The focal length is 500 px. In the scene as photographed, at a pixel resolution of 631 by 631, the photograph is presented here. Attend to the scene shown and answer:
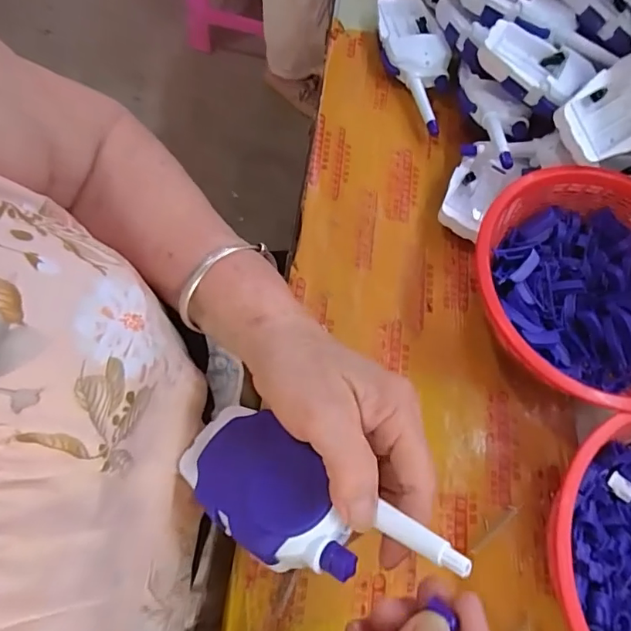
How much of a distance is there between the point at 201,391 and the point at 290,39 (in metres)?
1.144

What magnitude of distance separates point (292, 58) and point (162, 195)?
106.3cm

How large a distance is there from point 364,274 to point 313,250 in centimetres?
4.6

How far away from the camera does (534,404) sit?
1.232ft

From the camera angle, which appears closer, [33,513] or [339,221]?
[33,513]

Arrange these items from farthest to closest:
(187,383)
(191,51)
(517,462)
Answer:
(191,51), (517,462), (187,383)

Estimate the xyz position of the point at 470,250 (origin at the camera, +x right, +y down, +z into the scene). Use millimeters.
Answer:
(136, -58, 414)

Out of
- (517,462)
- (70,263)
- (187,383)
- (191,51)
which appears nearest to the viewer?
(70,263)

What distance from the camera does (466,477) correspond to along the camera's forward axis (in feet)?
1.169

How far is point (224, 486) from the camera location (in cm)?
27.5

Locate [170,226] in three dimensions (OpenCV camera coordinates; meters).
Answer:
(-0.087, -0.056, 0.313)

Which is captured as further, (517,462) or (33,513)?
(517,462)

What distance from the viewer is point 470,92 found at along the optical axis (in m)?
0.420

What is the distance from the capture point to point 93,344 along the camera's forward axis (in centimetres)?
23.1

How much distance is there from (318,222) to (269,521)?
24.2 cm

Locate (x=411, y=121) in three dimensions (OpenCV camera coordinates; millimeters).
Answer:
(94, -190, 459)

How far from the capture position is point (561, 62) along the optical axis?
0.383m

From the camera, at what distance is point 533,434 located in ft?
1.203

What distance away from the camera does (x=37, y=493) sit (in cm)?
20.9

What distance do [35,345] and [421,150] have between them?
0.360 m

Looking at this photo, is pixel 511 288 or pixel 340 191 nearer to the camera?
pixel 511 288

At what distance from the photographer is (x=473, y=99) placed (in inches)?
16.37

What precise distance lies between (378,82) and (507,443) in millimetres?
360
